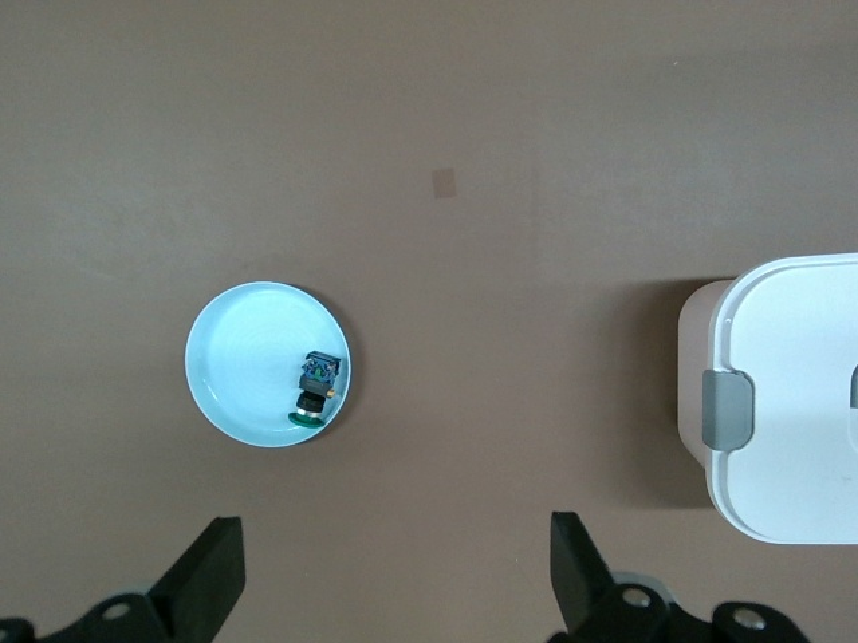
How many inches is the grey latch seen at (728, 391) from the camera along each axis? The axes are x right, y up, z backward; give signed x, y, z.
(9.3, -2.0, -16.2)
